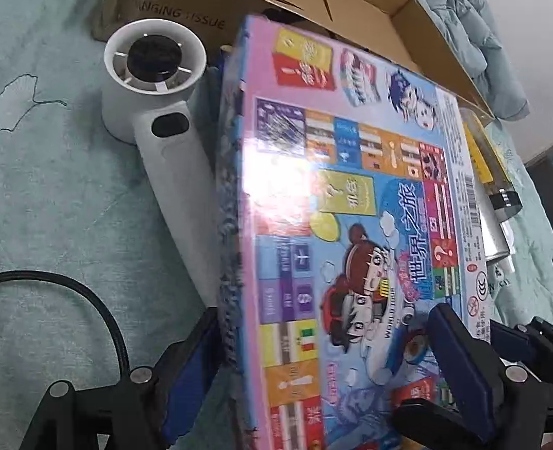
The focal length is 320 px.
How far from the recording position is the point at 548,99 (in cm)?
138.0

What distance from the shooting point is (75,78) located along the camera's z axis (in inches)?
7.06

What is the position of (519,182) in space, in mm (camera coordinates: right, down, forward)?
(522, -95, 536)

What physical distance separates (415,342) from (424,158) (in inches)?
3.16

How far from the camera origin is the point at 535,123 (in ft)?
5.271

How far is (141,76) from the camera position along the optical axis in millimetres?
149

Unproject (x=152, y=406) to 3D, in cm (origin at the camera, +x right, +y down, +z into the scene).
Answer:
(-3.4, 4.6, 6.8)

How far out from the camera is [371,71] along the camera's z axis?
125 millimetres

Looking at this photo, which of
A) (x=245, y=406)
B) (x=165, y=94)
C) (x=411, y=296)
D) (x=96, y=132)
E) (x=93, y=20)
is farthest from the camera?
(x=93, y=20)

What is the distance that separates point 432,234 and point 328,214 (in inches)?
2.08

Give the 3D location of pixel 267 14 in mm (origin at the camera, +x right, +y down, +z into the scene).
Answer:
(-13, -160, 205)

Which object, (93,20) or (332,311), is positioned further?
(93,20)

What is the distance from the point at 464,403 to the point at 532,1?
1.660 meters

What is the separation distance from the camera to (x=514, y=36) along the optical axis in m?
0.999

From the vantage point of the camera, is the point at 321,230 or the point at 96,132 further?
the point at 96,132

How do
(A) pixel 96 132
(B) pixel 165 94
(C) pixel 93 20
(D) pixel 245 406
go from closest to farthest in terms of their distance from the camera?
(D) pixel 245 406 → (B) pixel 165 94 → (A) pixel 96 132 → (C) pixel 93 20

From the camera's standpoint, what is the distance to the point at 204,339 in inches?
3.77

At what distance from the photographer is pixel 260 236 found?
9.3 cm

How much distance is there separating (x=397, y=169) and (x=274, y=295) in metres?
0.072

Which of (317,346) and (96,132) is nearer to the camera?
(317,346)

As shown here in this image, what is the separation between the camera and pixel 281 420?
0.280 ft

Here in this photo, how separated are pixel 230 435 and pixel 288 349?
0.088 m

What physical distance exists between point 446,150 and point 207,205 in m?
0.124
